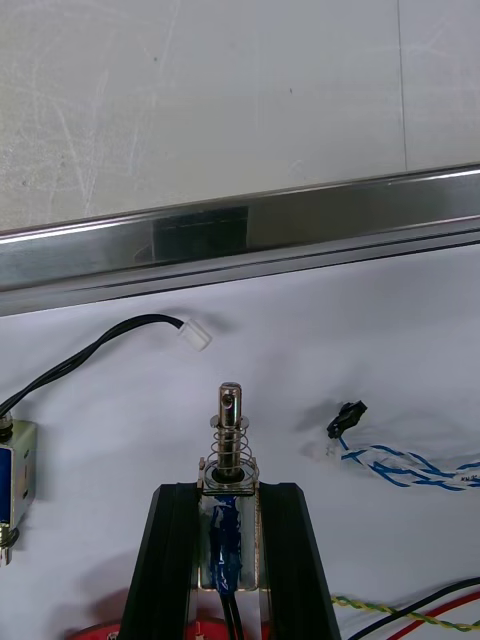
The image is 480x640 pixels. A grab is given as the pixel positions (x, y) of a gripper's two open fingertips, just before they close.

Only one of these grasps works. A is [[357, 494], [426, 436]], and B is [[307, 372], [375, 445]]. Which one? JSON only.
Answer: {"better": "B", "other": "misses"}

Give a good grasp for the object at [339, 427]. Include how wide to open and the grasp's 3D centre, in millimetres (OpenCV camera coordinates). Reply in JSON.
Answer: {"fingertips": [[315, 383], [366, 437]], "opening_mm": 28, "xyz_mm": [37, 33, 130]}

